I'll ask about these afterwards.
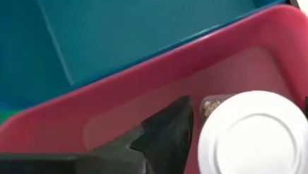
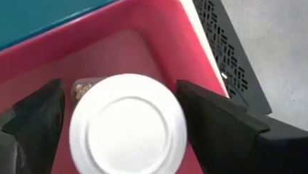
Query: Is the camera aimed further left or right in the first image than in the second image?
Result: Left
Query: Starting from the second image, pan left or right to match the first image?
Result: Left
